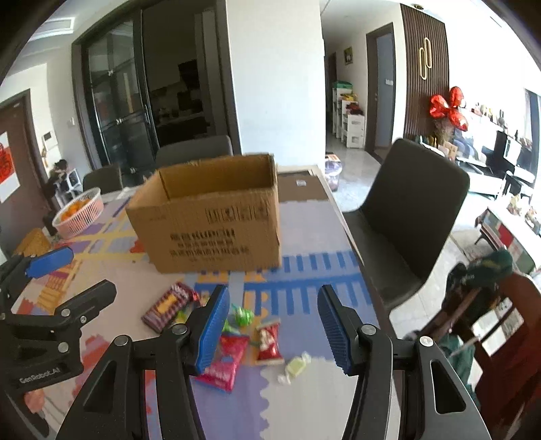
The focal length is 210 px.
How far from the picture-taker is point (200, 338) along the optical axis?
7.2 centimetres

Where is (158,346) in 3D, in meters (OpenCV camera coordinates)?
(-0.044, 0.043, 0.062)

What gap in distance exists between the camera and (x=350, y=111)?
9.604 feet

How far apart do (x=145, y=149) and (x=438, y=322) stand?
208.0 cm

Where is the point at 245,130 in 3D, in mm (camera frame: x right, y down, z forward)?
(-192, -700, 1292)

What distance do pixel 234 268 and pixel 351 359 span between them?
0.29 meters

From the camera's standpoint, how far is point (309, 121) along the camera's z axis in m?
1.25

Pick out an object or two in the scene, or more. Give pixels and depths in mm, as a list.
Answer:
- pale wrapped candy (295, 365): 211 mm
- small red packet (268, 342): 229 mm

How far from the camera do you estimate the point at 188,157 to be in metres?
0.78

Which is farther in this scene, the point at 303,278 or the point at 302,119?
the point at 302,119

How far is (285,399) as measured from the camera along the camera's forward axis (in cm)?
18.5

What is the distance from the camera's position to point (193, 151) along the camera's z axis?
2.558 feet

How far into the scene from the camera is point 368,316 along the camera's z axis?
258 mm

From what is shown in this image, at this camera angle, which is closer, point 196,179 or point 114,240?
point 196,179

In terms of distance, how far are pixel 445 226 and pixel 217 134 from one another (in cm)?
162.8

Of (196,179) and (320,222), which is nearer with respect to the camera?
(196,179)

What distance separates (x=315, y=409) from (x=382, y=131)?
12.010 ft

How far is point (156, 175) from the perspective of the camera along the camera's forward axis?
351 millimetres
